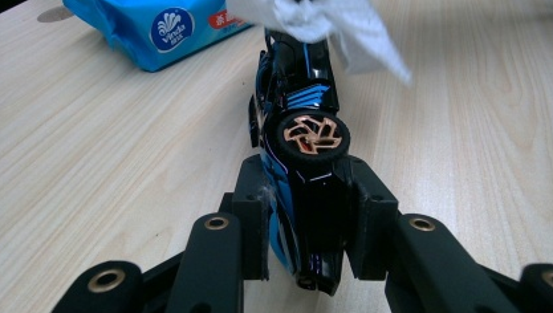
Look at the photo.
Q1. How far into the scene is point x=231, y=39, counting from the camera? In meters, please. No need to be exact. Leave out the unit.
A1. 0.26

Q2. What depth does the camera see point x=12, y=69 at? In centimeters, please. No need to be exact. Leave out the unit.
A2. 26

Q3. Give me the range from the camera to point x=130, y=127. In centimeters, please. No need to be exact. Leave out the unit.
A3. 19

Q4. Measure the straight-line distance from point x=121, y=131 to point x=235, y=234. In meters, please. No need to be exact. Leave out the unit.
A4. 0.16

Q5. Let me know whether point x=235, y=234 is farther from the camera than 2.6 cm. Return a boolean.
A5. True

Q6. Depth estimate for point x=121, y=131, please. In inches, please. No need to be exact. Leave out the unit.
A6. 8

